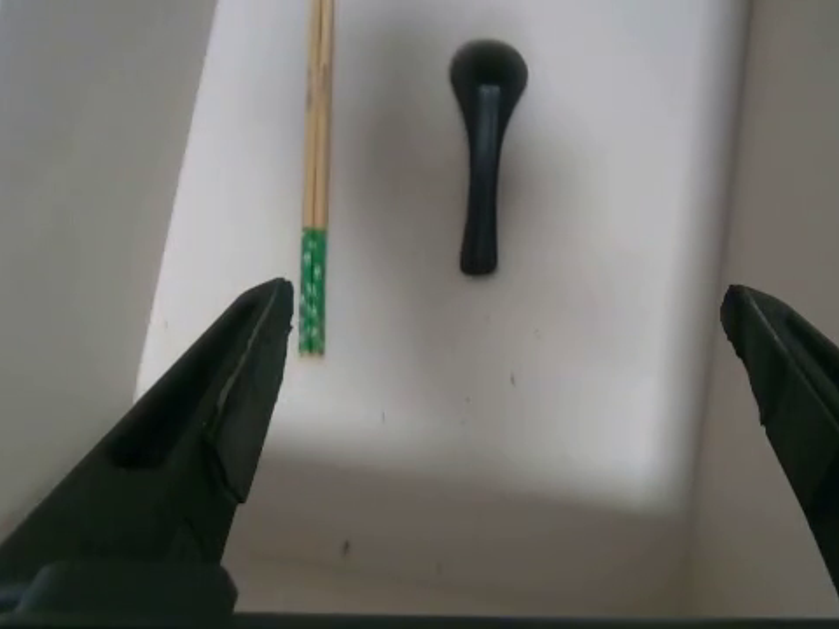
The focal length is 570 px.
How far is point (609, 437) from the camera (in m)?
0.327
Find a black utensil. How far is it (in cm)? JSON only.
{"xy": [490, 67], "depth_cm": 32.7}
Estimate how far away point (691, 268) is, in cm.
32.5
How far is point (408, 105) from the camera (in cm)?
34.9
